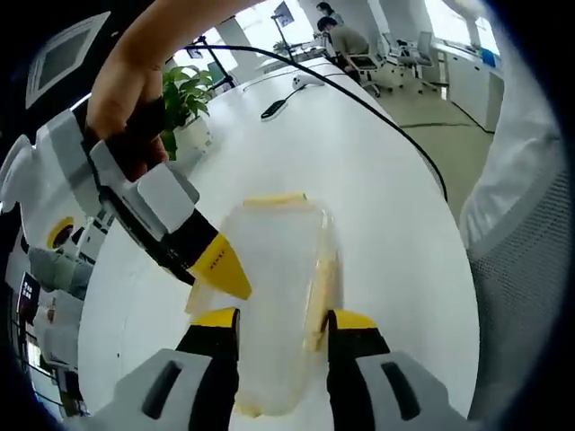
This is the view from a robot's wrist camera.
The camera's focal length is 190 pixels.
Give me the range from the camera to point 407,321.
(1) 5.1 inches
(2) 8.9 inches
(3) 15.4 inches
1
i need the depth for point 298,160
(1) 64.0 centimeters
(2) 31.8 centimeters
2
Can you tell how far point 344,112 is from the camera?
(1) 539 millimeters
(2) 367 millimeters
2
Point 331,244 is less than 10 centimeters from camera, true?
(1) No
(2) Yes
1
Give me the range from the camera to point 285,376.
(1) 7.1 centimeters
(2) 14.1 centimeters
2
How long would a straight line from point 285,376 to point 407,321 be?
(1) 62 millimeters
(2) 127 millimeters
2
